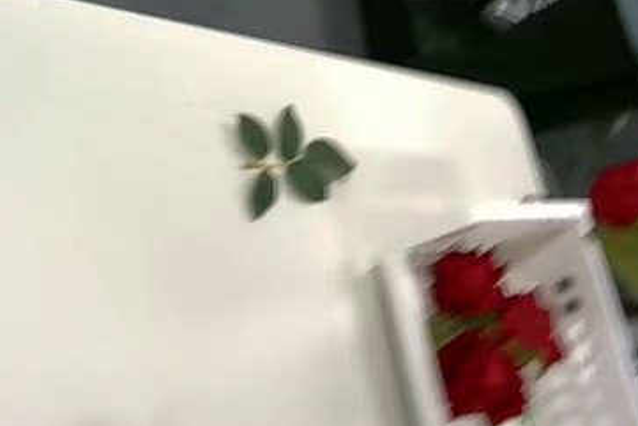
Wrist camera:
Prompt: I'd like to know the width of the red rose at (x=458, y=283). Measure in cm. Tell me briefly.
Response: It measures about 6.4cm.

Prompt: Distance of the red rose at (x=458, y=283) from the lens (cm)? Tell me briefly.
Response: It's roughly 67.8cm from the lens.

